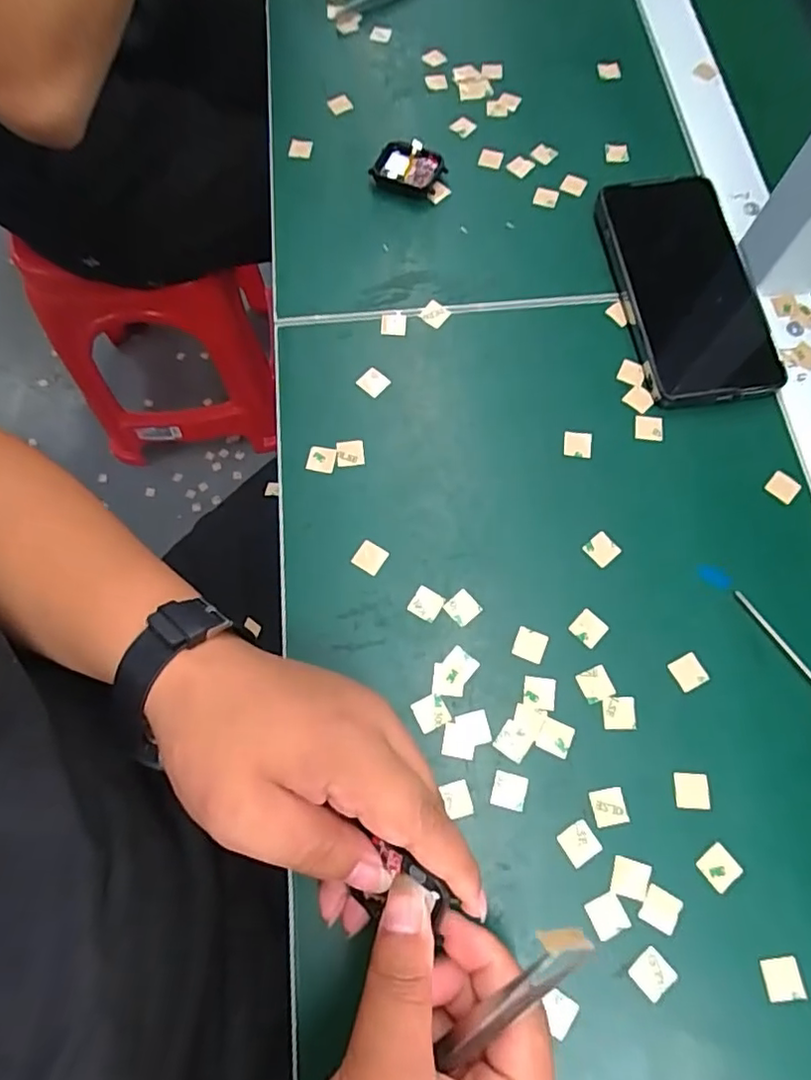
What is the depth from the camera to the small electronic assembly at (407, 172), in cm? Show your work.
Edge pixels: (377, 157), (433, 193)
Real size parallel to the image plane ≈ 4.6 cm
Size in pixels = √((433 − 377)² + (193 − 157)²) = 67 px
Focal length ≈ 600 px
Depth = focal length × real size / size in pixels = 600 × 4.6 / 67 = 41.2 cm
